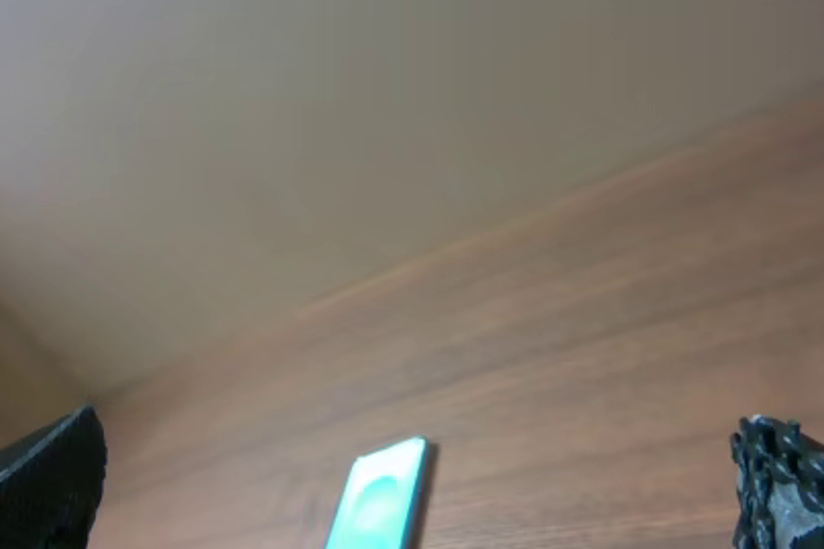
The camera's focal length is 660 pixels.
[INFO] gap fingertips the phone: 36 cm.
